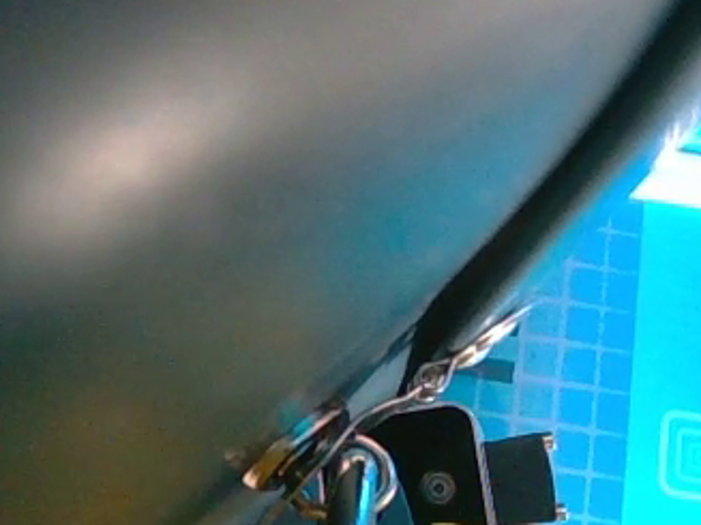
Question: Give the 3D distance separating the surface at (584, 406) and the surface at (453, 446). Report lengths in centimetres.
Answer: Around 56.0 centimetres.

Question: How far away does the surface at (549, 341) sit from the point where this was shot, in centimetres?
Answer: Around 75.3 centimetres.

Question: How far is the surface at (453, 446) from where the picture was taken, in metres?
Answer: Around 0.213 metres.

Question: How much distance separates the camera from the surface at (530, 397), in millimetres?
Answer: Around 738 millimetres.

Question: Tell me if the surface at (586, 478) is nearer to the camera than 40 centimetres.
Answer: No.

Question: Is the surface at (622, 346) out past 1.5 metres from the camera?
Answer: No.

